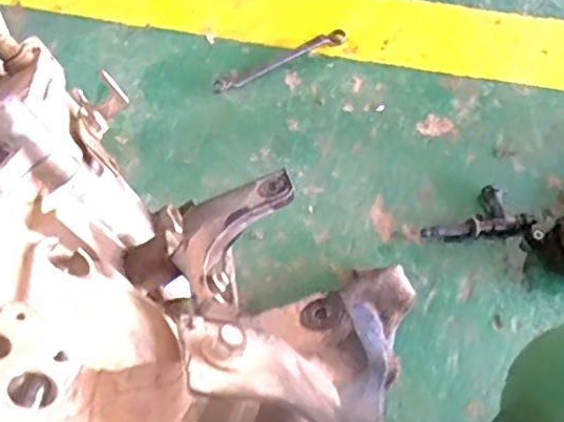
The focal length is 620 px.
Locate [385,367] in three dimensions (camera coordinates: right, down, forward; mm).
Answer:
(94, 141, 563)

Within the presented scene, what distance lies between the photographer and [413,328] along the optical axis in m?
0.63

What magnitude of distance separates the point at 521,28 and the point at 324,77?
0.27 m

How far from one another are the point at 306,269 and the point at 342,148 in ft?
0.53

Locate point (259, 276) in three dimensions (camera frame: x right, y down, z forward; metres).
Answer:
(-0.023, 0.069, 0.656)

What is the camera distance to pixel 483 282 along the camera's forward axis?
65.7 centimetres

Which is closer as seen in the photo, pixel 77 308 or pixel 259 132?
pixel 77 308

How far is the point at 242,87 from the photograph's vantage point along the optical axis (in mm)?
754

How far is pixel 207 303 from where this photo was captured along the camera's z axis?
0.28 meters

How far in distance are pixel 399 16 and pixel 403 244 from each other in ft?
1.07

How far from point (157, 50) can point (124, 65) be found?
4.5 cm

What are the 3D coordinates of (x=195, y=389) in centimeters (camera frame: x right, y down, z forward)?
(-2.6, 5.4, 18.7)

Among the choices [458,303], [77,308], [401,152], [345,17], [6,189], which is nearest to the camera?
[77,308]

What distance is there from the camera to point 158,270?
0.38m

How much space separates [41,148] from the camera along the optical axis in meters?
0.33

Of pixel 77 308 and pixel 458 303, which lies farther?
pixel 458 303

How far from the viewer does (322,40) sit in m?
0.79

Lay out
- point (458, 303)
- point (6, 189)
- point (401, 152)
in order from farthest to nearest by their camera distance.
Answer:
point (401, 152), point (458, 303), point (6, 189)

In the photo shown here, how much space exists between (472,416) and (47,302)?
0.48 metres

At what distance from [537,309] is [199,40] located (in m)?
0.51

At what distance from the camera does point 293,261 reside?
26.17 inches

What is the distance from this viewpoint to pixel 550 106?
2.529 feet

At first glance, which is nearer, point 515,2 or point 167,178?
point 167,178
